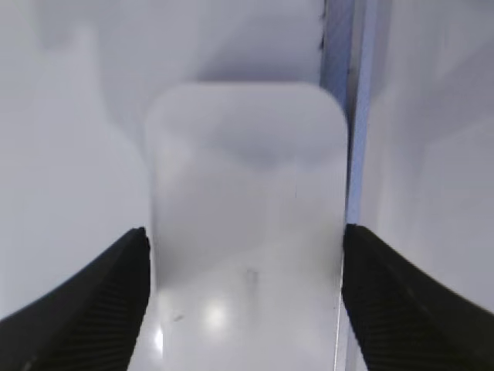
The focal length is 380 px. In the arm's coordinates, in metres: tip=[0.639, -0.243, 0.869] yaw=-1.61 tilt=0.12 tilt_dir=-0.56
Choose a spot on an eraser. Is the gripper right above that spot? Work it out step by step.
Eraser: pixel (247, 171)
Spot straight below the gripper: (244, 247)
Gap right in the image ~ 0.001 m
Gap up in the image ~ 0.025 m
Image right, in the arm's axes = (cos(yaw), sin(yaw)) = (cos(-1.61), sin(-1.61)) = (-0.039, -0.999)
Image up, in the arm's axes = (-sin(yaw), cos(yaw)) = (0.999, -0.039)
Move = gap right * image right + gap up * image up = 0.001 * (-0.039, -0.999) + 0.025 * (0.999, -0.039) = (0.025, -0.002) m
Goal = tip + move = (0.639, -0.243) + (0.025, -0.002) = (0.664, -0.245) m
Length of the move = sqrt(0.025**2 + (-0.002)**2) = 0.025 m
Lined up (within 0.02 m)? 0.025 >= 0.02, so no
